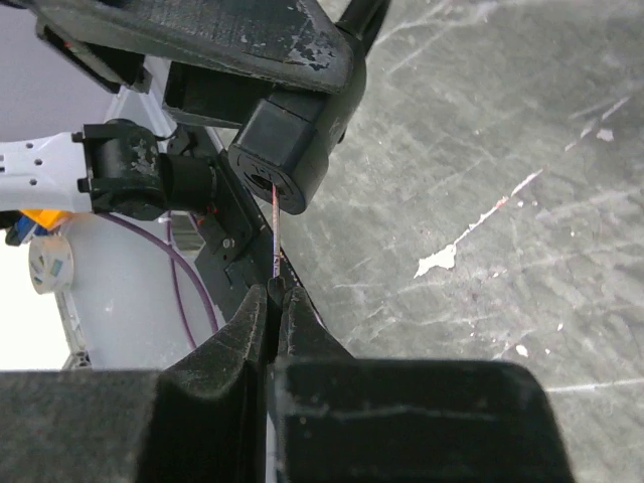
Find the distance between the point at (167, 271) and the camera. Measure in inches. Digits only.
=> 22.7
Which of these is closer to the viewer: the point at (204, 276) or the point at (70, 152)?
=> point at (70, 152)
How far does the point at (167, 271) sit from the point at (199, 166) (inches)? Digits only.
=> 6.9
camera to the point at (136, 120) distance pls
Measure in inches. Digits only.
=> 24.9
